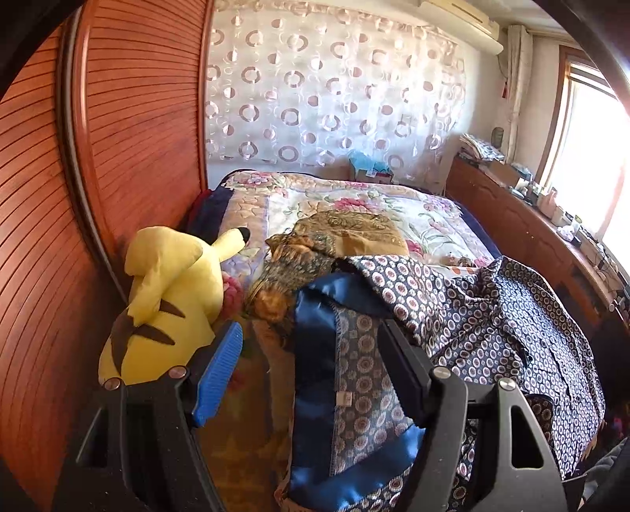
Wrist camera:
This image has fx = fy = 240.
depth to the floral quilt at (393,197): 128.6 cm
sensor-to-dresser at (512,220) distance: 134.1 cm
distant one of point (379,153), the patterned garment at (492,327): point (379,153)
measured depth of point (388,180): 181.9 cm
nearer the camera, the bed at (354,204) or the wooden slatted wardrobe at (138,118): the wooden slatted wardrobe
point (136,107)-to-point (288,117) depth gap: 127.2 cm
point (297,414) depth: 18.6 cm
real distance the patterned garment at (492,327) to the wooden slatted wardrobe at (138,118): 85.9 cm
